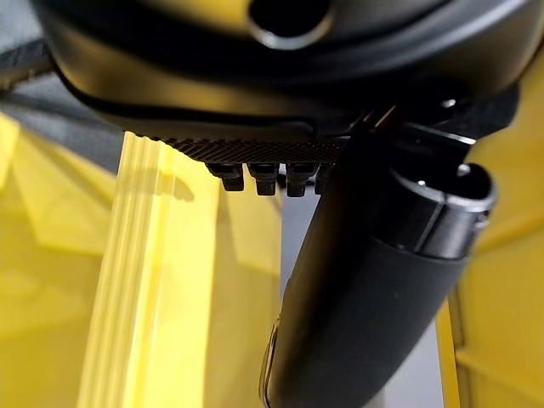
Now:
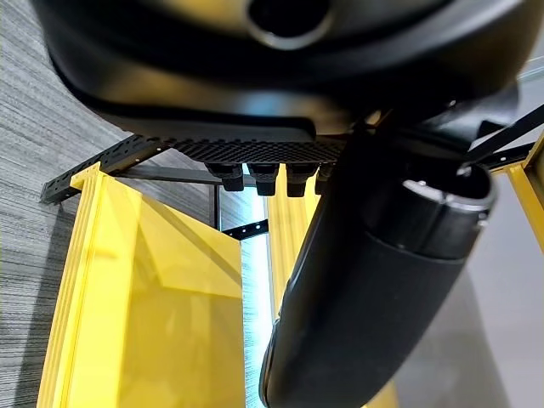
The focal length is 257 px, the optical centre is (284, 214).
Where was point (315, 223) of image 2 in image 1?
on the gripper
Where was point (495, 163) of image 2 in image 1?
hidden
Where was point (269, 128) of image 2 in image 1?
on the gripper
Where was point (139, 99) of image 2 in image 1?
on the gripper
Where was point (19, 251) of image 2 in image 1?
out of view
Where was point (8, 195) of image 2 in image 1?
out of view
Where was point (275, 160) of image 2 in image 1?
on the gripper
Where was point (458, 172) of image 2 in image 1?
on the gripper
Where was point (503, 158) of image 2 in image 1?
hidden
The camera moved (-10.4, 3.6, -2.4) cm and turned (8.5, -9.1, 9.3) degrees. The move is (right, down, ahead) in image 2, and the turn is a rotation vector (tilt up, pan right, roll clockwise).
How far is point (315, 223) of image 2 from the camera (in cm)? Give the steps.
Match in image 1: it moves with the camera, so can't triangulate
Depth ≈ 8.0 cm
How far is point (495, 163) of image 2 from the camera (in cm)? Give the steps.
Match in image 1: hidden, so can't triangulate
Depth ≈ 59.6 cm
